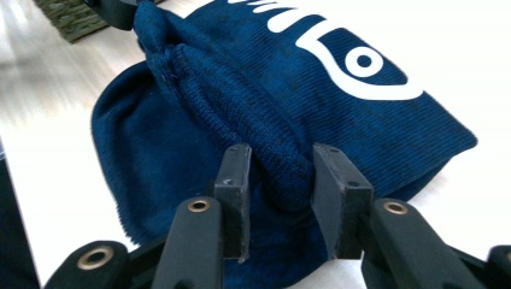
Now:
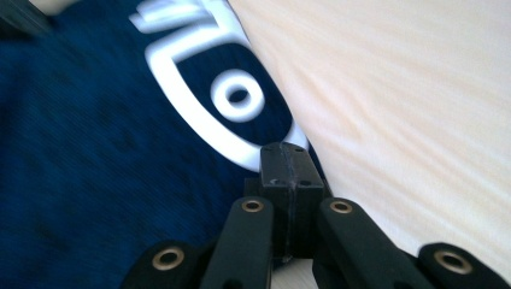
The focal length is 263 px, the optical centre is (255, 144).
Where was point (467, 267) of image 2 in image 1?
on the gripper
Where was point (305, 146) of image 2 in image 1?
hidden
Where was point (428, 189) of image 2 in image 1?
out of view
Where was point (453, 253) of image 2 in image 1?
on the gripper
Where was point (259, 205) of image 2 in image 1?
on the gripper
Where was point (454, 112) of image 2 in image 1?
out of view
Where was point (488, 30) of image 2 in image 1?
out of view
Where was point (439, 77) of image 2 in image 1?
out of view
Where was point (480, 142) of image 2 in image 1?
out of view
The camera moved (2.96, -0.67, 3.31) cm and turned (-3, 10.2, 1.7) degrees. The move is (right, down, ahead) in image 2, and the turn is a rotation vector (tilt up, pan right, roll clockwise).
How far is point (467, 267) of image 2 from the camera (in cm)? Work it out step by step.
Match in image 1: it moves with the camera, so can't triangulate
Estimated depth ≈ 5.3 cm
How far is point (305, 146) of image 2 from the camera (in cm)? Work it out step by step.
Match in image 1: hidden, so can't triangulate
Estimated depth ≈ 14.6 cm
